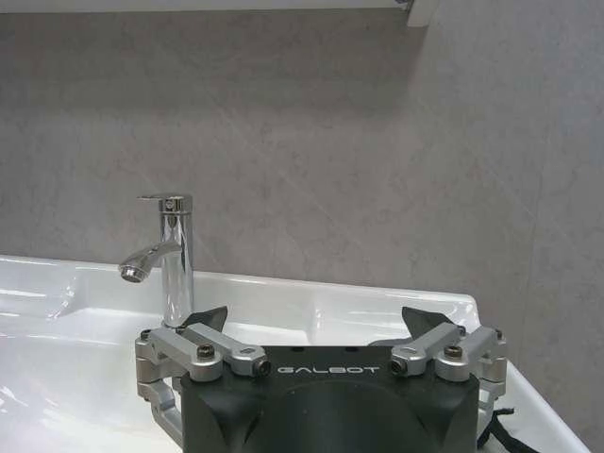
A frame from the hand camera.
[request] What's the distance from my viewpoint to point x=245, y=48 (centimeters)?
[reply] Point x=245, y=48 sits about 52.2 cm away.
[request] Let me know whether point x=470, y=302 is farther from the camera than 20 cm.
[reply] yes
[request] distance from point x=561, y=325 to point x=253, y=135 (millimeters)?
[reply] ~510 mm
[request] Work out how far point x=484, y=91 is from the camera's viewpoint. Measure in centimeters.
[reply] Roughly 48.4 cm from the viewpoint.
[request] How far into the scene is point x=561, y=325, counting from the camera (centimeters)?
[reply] Maybe 50.2 cm.
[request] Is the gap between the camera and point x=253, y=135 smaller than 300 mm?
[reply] no
